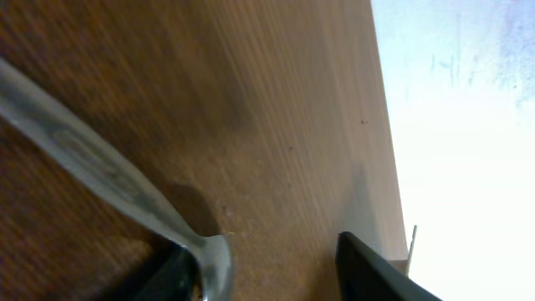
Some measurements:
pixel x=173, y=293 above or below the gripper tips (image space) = below
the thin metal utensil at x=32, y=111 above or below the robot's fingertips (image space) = above
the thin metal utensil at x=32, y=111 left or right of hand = left
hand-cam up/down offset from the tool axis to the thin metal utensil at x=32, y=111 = 5 cm up
